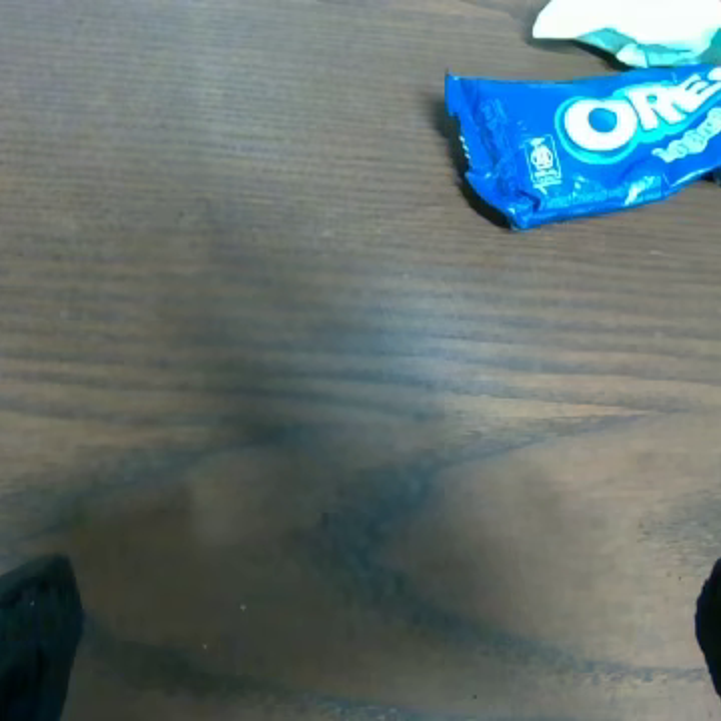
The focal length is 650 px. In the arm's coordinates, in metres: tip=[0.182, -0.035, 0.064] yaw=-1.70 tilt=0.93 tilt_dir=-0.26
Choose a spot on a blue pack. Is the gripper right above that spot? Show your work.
Blue pack: pixel (587, 147)
Spot straight below the gripper: (327, 631)
Error right in the picture ≈ 0.077 m
Error up in the picture ≈ 0.149 m
Picture right, in the arm's axes = (cos(yaw), sin(yaw)) = (cos(-1.70), sin(-1.70)) = (-0.129, -0.992)
Picture up, in the arm's axes = (-sin(yaw), cos(yaw)) = (0.992, -0.129)
Move = error right × picture right + error up × picture up = 0.077 × (-0.129, -0.992) + 0.149 × (0.992, -0.129) = (0.138, -0.096) m
Target = tip + move = (0.182, -0.035) + (0.138, -0.096) = (0.320, -0.131) m
Distance to move = √(0.138² + (-0.096)²) = 0.168 m
Lined up (within 0.02 m)? 0.168 ≥ 0.02, so no
